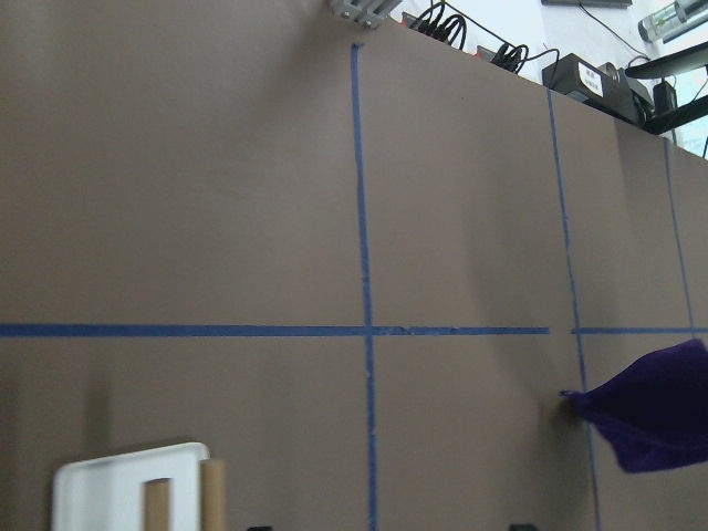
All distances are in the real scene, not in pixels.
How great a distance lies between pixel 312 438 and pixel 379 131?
355 millimetres

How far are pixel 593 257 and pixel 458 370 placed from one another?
371 mm

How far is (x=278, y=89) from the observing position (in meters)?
0.539

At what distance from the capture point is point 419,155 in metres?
0.643

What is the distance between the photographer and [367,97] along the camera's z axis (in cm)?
61.0

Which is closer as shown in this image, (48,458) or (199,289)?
(48,458)

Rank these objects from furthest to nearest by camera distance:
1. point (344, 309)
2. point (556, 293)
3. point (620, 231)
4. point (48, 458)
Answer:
point (620, 231), point (556, 293), point (344, 309), point (48, 458)

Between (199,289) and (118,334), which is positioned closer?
(118,334)

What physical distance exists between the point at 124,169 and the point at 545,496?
2.051 ft

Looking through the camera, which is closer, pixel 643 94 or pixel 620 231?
pixel 620 231

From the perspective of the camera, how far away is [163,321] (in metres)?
0.428

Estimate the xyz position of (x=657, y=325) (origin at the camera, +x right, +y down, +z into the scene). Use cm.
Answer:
(54.4, 10.4, 91.9)

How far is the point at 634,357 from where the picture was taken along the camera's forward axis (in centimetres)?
85.0

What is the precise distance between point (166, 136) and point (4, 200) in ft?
0.456

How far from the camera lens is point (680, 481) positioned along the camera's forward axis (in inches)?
34.20

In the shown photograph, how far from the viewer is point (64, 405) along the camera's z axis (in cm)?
37.7

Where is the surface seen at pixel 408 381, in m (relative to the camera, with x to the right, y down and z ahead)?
(0.060, 0.125, 0.567)

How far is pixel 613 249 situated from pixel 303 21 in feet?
2.071

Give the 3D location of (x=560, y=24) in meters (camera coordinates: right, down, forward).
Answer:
(0.454, -0.535, 1.127)

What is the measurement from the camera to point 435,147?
2.177ft

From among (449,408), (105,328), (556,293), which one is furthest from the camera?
(556,293)

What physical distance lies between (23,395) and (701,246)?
122.7cm

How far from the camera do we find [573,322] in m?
0.769
